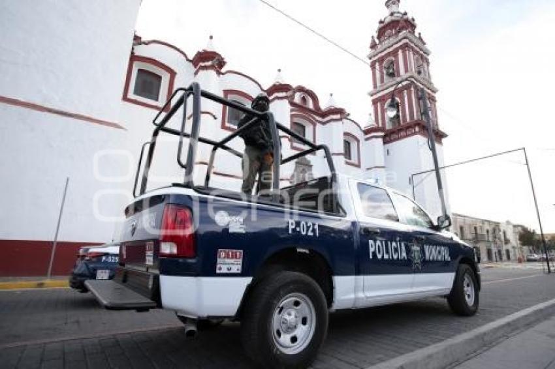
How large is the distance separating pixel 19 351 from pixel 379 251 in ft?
12.6

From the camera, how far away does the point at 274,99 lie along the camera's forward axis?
18.2 m

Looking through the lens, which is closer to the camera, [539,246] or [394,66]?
[394,66]

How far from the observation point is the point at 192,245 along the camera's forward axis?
2.27m

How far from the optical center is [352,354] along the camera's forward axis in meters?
2.99

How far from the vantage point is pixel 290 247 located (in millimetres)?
2781

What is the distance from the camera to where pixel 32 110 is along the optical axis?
9.82m

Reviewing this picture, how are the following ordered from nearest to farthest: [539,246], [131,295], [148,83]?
[131,295]
[148,83]
[539,246]

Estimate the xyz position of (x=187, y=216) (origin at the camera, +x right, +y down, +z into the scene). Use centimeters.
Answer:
(-70, 24, 234)

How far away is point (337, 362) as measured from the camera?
278cm

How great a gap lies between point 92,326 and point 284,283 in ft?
10.5

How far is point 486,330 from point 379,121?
24935 mm

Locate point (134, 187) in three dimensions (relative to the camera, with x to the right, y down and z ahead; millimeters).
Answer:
(-1788, 37, 3791)

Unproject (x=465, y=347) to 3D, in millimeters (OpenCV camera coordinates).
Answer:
(2058, 1787, 3305)

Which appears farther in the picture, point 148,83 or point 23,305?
point 148,83

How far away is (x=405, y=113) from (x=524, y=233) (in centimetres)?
4950

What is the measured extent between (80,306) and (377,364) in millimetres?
5458

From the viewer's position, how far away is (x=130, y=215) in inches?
134

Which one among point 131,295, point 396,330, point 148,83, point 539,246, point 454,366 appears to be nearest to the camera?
point 131,295

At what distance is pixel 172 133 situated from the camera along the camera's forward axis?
12.8 ft

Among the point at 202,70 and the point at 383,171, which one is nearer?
the point at 202,70

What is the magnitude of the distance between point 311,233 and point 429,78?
29914mm

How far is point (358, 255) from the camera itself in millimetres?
3342
